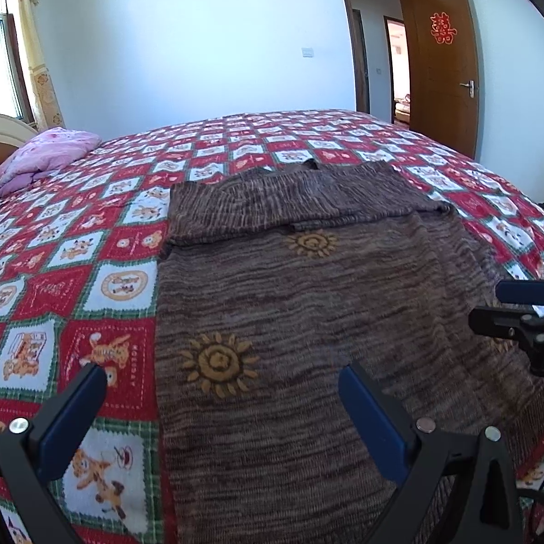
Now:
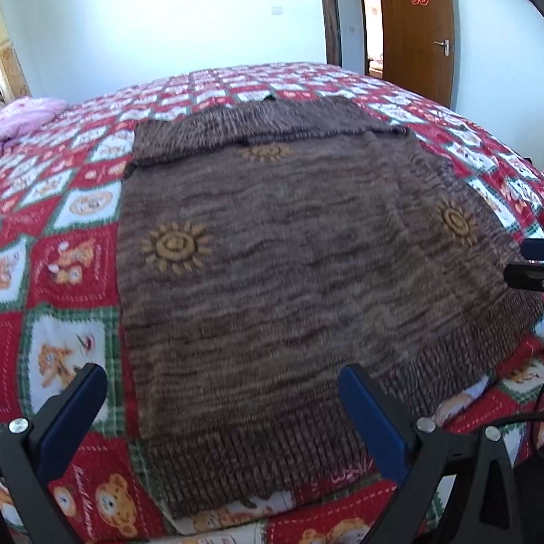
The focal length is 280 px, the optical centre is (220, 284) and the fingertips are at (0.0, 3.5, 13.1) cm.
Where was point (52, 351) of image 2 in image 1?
[88, 459]
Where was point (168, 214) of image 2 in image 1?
[210, 319]
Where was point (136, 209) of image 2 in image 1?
[175, 307]
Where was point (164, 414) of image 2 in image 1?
[203, 534]
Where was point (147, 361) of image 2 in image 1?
[188, 484]
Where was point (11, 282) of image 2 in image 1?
[39, 368]
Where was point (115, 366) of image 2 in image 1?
[154, 482]
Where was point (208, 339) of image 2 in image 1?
[249, 467]
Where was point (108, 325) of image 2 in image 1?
[147, 441]
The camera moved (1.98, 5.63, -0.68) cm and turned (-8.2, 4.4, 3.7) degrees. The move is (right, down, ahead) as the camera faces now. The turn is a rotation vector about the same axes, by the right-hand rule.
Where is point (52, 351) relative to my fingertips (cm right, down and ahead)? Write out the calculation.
In image 1: (88, 459)
Lens distortion: too large to triangulate
Depth ≈ 16.2 cm
Right of the camera ≈ -11.5 cm
Down from the camera ≈ 4.5 cm
From the fingertips = (right, down, depth) - fingertips = (-11.5, 4.5, 16.2) - (0.0, 3.5, 13.1) = (-11.5, 1.0, 3.1) cm
Is that point where the fingertips would close? no
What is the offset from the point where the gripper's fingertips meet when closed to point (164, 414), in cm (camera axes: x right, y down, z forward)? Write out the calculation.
In image 1: (203, 534)
Lens distortion: too large to triangulate
Depth ≈ 14.0 cm
Right of the camera ≈ -3.1 cm
Down from the camera ≈ 7.1 cm
From the fingertips = (right, down, depth) - fingertips = (-3.1, 7.1, 14.0) - (0.0, 3.5, 13.1) = (-3.1, 3.6, 0.9) cm
Is that point where the fingertips would close? no
